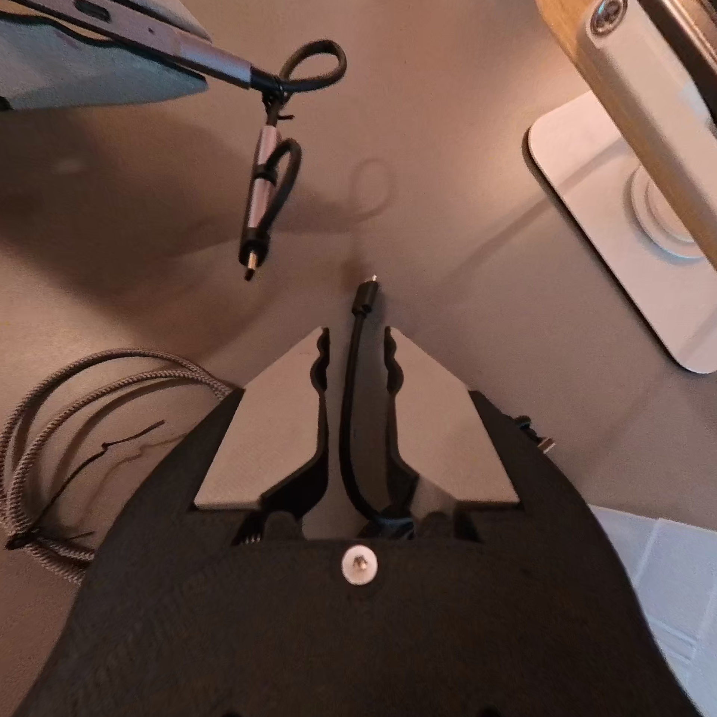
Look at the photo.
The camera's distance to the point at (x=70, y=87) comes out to 10.3 cm.
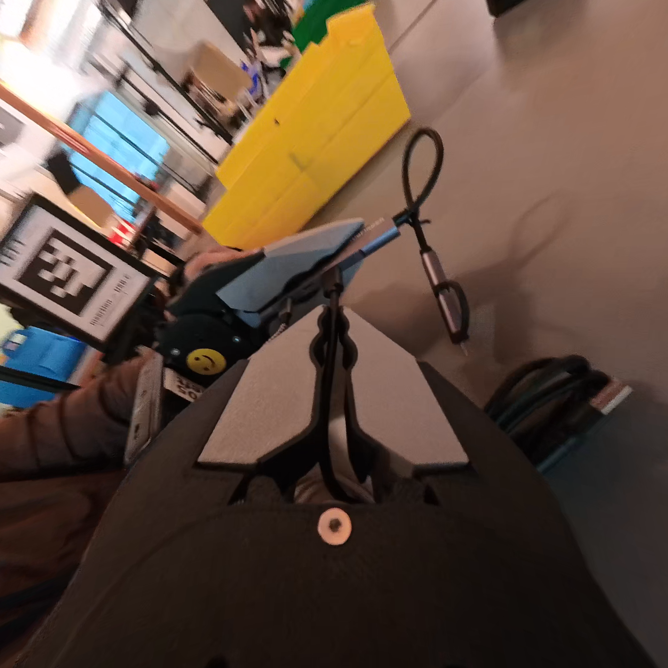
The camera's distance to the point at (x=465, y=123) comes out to 26.1 cm.
